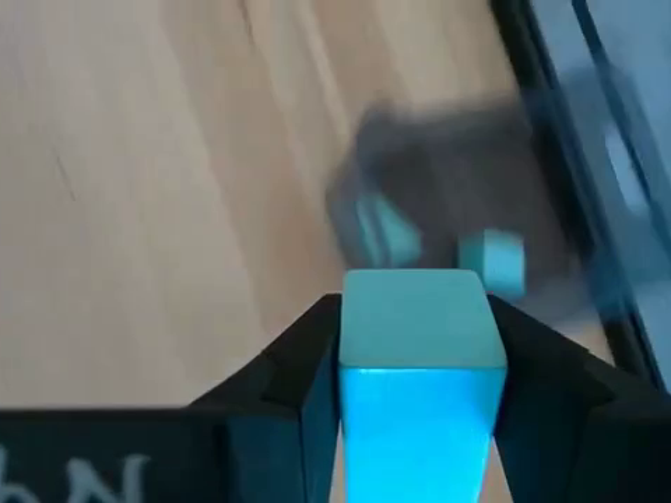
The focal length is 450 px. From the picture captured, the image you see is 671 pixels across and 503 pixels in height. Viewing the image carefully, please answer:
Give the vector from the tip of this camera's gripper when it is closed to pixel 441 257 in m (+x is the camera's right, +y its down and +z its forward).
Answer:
(0.057, -0.014, 0.199)

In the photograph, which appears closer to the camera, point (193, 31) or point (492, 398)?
point (492, 398)

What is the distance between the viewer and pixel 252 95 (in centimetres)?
27.8

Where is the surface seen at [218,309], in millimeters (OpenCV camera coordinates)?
(-66, 33, 258)

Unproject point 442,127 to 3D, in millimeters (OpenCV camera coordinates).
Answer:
(77, -89, 322)

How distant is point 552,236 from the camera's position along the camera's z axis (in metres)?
0.343

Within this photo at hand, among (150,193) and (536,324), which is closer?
(536,324)

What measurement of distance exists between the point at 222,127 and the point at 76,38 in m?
0.088

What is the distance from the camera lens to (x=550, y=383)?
0.066 metres

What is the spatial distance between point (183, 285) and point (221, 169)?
7.0 centimetres

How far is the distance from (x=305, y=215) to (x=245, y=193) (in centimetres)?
3.9

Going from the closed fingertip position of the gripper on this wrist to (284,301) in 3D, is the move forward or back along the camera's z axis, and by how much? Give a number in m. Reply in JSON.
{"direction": "forward", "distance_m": 0.162}

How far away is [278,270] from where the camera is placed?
272mm

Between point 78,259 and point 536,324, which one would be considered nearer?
point 536,324

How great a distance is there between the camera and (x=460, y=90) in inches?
13.06

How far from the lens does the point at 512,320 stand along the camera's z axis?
0.293 ft

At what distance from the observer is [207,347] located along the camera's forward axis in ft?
0.831

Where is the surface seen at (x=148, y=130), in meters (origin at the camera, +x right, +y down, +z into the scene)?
(-0.104, -0.068, 0.256)

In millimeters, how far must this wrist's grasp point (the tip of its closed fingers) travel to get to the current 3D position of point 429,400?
29

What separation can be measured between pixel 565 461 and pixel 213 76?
27.1 cm

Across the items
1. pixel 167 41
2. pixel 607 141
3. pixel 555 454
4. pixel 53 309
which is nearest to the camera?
pixel 555 454

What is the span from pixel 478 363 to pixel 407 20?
1.012ft

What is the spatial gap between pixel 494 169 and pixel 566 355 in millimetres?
280

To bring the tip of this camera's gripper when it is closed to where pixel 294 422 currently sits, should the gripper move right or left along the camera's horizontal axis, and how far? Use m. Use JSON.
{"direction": "left", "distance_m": 0.021}

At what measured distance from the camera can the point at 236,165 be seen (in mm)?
271

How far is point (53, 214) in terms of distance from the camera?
236 millimetres

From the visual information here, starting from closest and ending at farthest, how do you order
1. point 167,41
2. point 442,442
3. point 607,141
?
point 442,442
point 167,41
point 607,141
